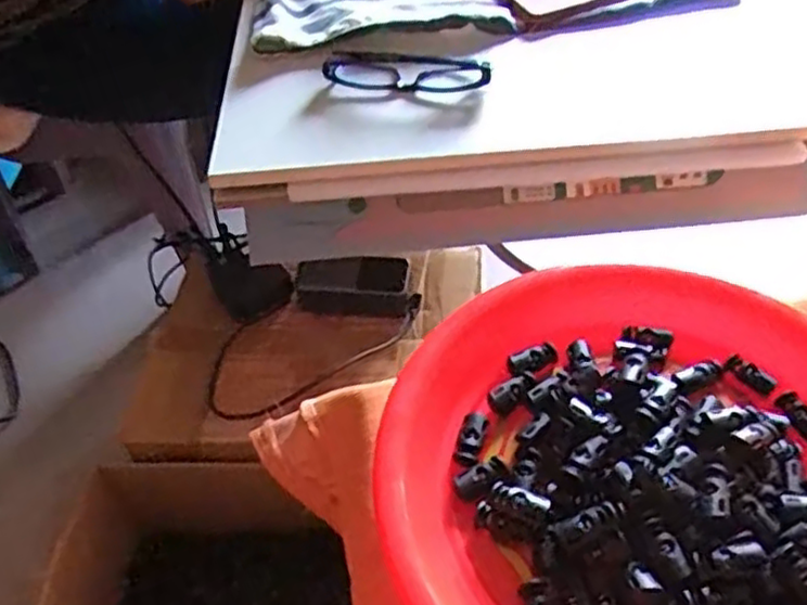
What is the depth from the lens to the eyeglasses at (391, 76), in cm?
60.4
